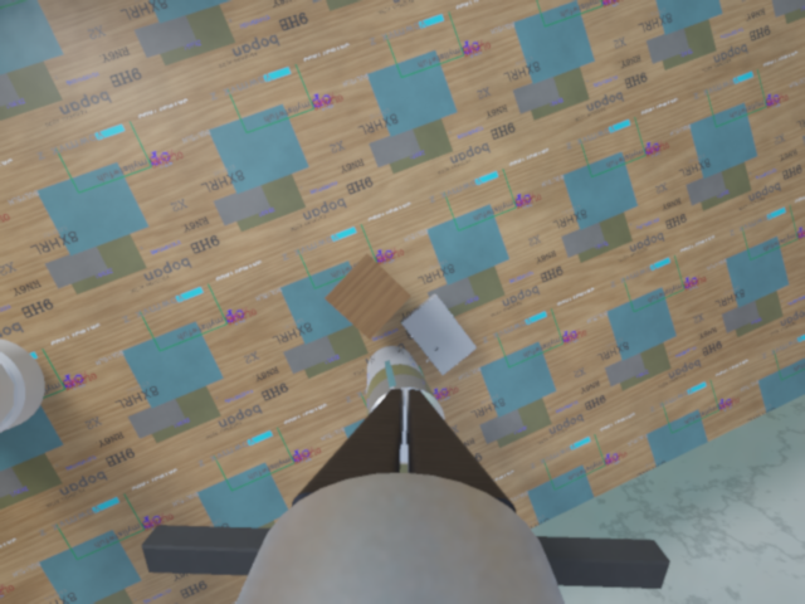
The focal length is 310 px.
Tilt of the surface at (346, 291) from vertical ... 90 degrees
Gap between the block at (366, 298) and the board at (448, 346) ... 1.8 cm
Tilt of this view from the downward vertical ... 8 degrees
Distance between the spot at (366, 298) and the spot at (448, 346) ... 11.0 cm
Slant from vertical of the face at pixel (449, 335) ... 90 degrees
